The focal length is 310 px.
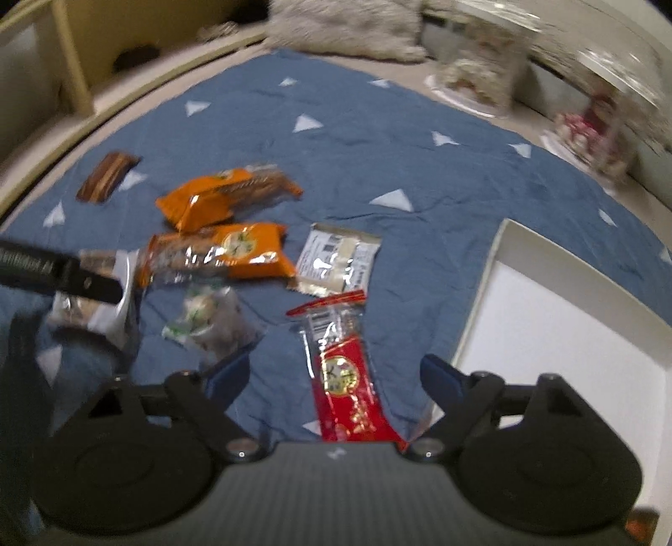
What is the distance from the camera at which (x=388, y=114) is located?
407 mm

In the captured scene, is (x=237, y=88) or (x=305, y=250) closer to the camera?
(x=305, y=250)

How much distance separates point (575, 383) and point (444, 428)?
9.93 inches

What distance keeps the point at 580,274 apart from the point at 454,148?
9.35 inches

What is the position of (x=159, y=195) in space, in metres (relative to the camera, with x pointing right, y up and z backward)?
(-0.190, 0.098, -0.288)

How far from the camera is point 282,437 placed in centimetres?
19.5

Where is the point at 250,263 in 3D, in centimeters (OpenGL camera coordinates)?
(-6.7, 1.8, -23.9)

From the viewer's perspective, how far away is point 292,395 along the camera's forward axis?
21.1 centimetres

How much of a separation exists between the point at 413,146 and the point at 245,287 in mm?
278

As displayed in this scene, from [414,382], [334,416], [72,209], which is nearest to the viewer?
[334,416]

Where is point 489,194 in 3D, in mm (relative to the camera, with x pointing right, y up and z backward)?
(182, 109, -328)

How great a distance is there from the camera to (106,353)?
201 mm

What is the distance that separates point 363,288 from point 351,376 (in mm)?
86

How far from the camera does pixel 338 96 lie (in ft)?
1.37

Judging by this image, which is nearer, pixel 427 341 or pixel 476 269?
pixel 427 341

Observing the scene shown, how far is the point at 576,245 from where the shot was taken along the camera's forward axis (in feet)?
0.97

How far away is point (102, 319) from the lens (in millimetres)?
189

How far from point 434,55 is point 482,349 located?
738mm

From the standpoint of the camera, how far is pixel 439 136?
0.39m

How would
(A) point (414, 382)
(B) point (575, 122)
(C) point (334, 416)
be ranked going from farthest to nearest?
(B) point (575, 122), (A) point (414, 382), (C) point (334, 416)

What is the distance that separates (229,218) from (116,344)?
0.498 feet

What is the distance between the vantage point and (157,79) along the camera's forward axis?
418 millimetres

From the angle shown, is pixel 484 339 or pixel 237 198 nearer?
pixel 484 339
